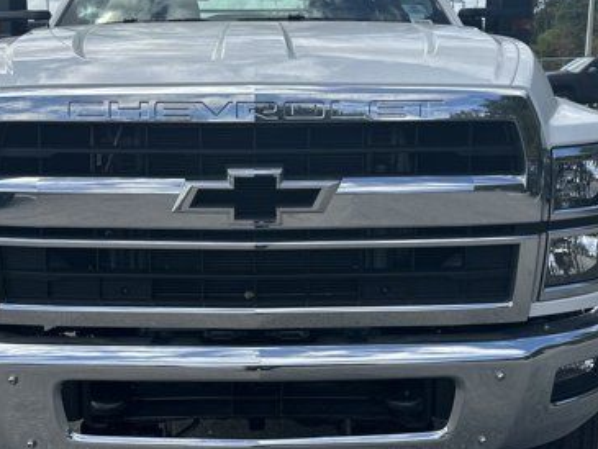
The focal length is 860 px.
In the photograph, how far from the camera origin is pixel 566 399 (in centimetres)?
244

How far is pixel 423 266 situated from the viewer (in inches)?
93.1

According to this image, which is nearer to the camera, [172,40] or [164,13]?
[172,40]

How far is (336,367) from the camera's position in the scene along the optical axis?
222 cm

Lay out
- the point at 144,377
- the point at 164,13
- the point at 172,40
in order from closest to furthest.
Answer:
the point at 144,377 → the point at 172,40 → the point at 164,13

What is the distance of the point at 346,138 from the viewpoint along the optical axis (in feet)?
7.41

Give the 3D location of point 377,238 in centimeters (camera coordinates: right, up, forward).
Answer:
(21, -4, 229)

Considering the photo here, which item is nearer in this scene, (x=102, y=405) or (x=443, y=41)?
(x=102, y=405)

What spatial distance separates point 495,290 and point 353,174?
20.0 inches

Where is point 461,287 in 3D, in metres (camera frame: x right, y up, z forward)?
(0.44, -0.17, 2.37)

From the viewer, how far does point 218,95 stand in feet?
7.26

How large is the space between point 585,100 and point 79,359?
24245 mm

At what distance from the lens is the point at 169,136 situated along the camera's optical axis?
7.32 feet

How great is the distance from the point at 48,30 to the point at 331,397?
1.90m

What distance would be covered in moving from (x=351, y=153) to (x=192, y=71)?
497 millimetres

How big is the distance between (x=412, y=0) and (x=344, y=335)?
207cm

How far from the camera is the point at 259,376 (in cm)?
221

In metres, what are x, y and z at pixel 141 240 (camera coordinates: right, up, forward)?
(-0.41, -0.04, 2.26)

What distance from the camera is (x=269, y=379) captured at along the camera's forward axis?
87.2 inches

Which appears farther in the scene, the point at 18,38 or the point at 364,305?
the point at 18,38

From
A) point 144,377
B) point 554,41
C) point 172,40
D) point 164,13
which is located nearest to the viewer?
point 144,377

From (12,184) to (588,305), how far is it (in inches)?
63.8

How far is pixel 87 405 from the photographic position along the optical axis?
2330 mm
